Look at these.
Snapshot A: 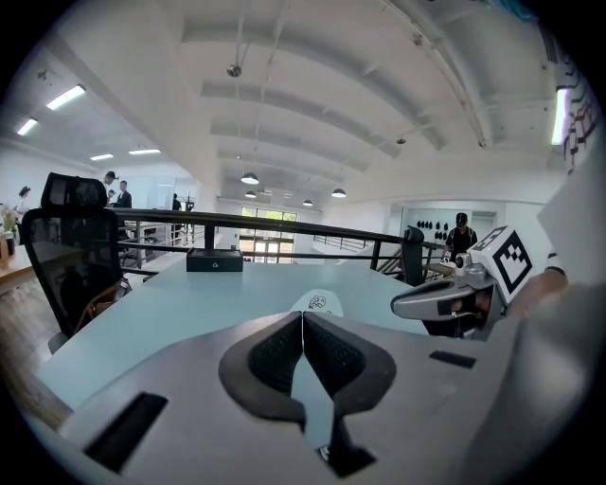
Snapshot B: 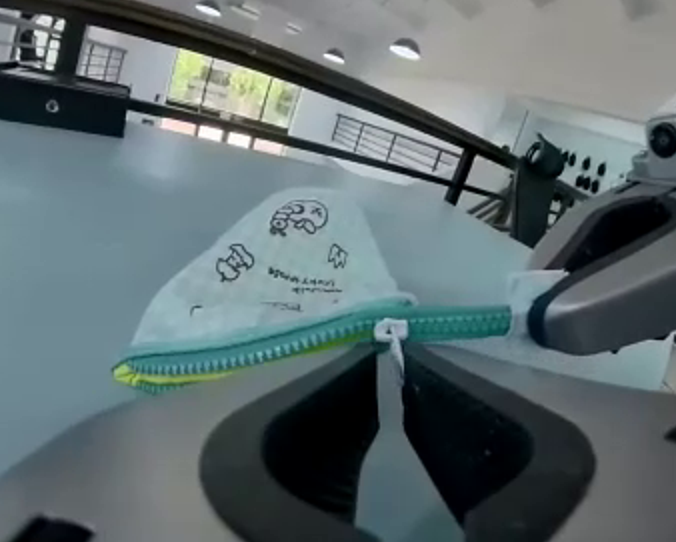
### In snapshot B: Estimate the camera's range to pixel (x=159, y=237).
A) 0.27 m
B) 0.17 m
A

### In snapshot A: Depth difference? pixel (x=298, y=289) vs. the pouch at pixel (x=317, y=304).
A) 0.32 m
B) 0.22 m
B

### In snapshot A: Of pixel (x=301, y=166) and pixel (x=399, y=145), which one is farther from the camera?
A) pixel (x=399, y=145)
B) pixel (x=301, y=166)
B

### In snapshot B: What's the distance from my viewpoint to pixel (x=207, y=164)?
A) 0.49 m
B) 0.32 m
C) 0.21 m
A

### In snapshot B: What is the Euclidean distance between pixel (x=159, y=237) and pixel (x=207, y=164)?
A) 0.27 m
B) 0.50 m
A

